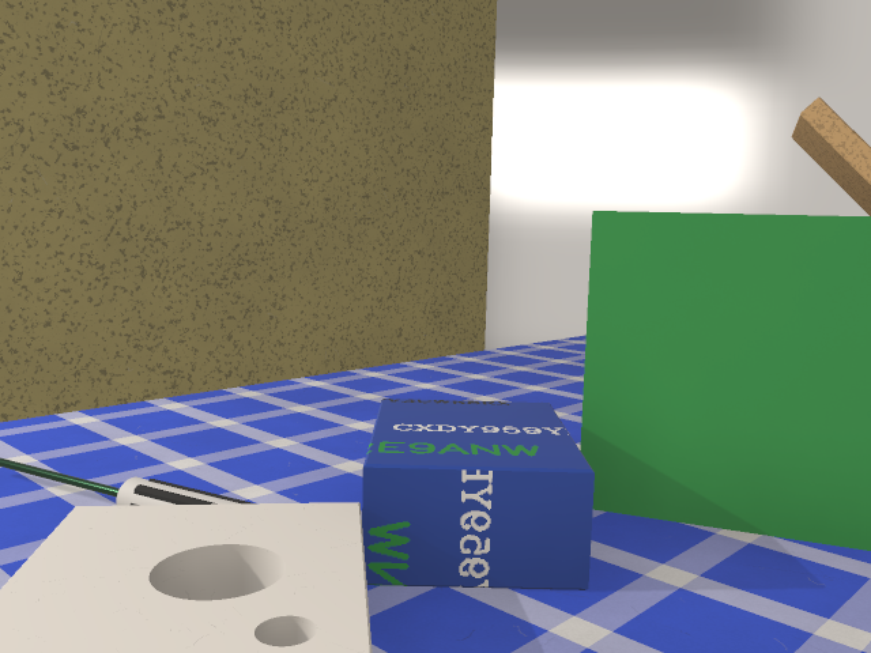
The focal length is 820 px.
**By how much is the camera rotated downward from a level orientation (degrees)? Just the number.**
7

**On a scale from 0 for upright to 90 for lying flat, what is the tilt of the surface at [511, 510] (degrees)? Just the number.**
0

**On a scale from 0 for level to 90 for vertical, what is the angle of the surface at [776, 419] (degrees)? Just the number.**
90

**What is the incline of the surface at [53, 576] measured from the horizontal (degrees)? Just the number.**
0

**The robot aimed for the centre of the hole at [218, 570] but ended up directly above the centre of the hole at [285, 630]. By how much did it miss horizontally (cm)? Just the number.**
3

